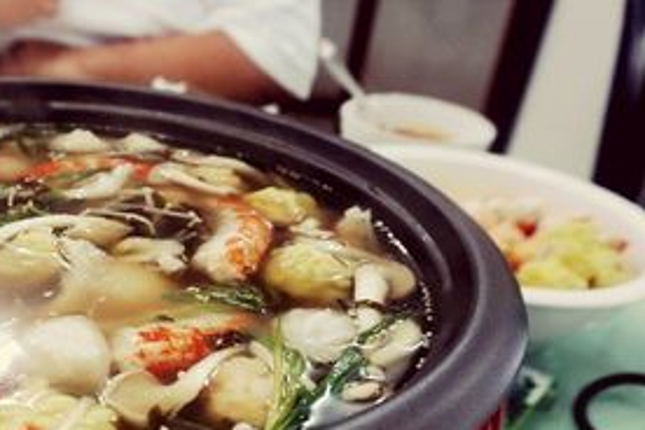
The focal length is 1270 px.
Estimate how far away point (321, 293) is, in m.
0.460
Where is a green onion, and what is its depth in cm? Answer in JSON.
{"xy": [302, 391], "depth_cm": 40.1}
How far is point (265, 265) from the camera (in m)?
0.476
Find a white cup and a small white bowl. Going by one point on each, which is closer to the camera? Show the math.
White cup: at (414, 122), depth ≈ 79.9 cm
Small white bowl: at (559, 197), depth ≈ 62.5 cm
Compare the depths: 62.5 < 79.9
Answer: small white bowl
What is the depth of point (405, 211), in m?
0.473
